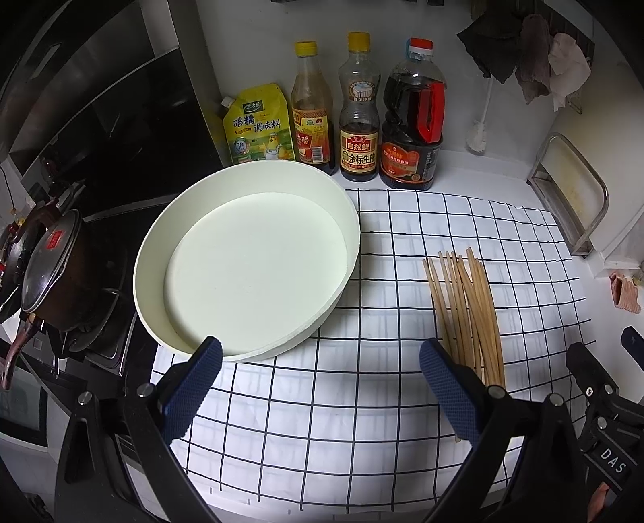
viewer distance to the round cream basin seen at (245, 265) (millimeters)	309
camera depth of point (163, 222) (millimeters)	306
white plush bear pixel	Not in the image
large red-capped dark sauce bottle in frame	Yes
depth of point (174, 123) (millimeters)	307
the yellow seasoning pouch seen at (257, 124) vs point (504, 294) depth delta (millimeters)	104
